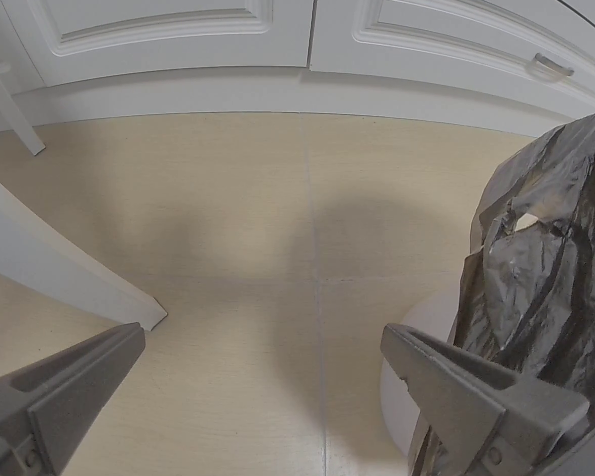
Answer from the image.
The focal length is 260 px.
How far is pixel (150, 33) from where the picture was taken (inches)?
8.9 inches
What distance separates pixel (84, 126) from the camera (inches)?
13.0 inches
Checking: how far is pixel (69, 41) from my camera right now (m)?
0.202 metres
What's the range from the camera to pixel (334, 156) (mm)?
351 millimetres
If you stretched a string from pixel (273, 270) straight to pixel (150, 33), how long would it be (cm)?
32.0 centimetres
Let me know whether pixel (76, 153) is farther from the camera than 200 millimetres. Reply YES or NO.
YES
